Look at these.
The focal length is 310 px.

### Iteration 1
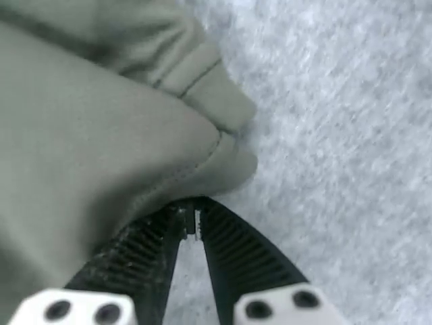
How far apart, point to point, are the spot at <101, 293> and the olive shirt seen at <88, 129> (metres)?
approximately 0.053 meters
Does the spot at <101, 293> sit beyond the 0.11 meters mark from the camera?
no
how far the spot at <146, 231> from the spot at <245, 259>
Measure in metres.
approximately 0.035 meters

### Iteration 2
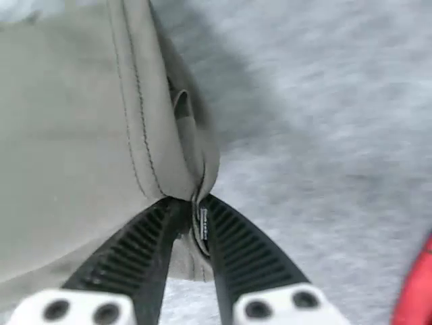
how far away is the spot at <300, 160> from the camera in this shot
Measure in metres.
approximately 0.187 meters
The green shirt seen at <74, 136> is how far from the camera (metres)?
approximately 0.170 meters
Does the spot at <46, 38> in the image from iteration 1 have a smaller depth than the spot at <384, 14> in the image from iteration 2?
yes
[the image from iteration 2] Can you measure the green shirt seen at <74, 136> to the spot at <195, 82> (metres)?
approximately 0.073 meters
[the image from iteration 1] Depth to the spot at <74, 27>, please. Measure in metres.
approximately 0.099 meters
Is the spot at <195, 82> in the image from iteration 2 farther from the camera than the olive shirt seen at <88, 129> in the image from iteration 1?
yes
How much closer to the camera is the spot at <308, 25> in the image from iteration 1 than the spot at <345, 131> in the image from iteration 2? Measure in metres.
0.074 meters
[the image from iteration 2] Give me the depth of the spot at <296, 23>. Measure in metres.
approximately 0.159 meters
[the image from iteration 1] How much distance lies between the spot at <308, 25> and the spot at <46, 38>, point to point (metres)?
approximately 0.087 meters
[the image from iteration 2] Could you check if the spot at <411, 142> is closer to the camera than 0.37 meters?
yes
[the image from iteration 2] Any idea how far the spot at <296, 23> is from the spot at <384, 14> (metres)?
approximately 0.044 meters
